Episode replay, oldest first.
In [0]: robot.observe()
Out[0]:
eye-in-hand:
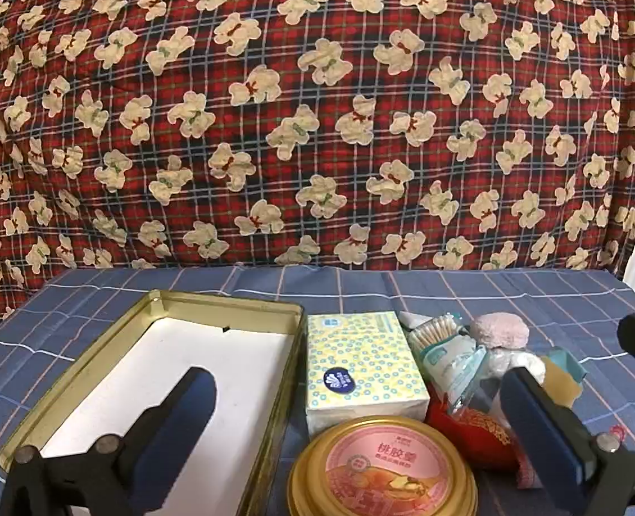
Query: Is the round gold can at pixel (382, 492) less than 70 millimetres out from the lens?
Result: No.
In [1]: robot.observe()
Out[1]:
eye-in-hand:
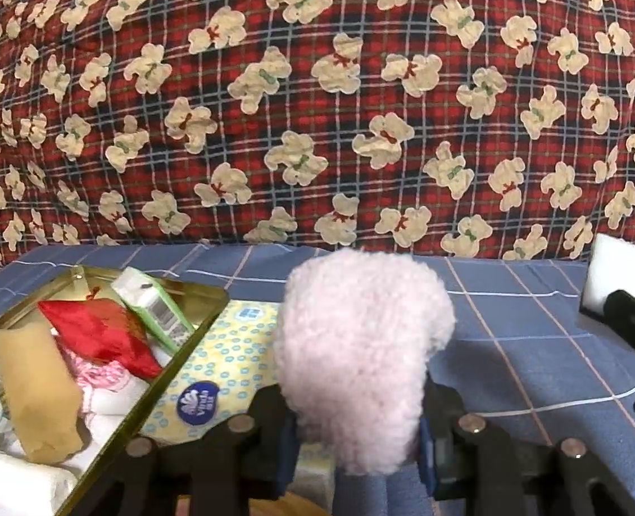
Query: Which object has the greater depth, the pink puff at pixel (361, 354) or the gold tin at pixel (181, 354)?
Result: The gold tin.
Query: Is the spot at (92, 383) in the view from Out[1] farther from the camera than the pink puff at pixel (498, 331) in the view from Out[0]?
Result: No.
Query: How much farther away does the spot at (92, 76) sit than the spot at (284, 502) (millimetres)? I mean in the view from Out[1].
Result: Approximately 258 millimetres.
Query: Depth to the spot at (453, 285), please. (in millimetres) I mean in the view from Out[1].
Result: Approximately 380 millimetres.
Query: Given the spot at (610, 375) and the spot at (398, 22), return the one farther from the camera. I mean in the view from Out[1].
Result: The spot at (398, 22).
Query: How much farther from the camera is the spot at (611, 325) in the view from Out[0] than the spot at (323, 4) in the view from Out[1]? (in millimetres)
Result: 65 millimetres.
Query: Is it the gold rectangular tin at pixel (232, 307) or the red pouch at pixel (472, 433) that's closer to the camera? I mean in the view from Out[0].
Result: The red pouch.
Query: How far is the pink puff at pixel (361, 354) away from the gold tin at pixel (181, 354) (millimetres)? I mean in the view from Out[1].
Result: Approximately 135 millimetres.
